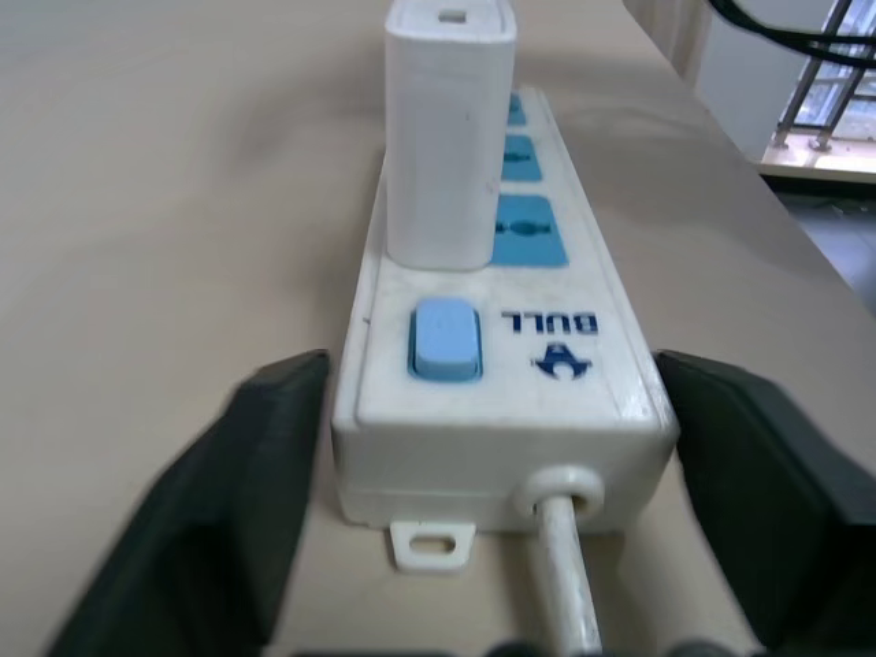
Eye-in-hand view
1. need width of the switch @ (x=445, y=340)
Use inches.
0.5 inches
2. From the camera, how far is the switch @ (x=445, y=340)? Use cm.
9.6 centimeters
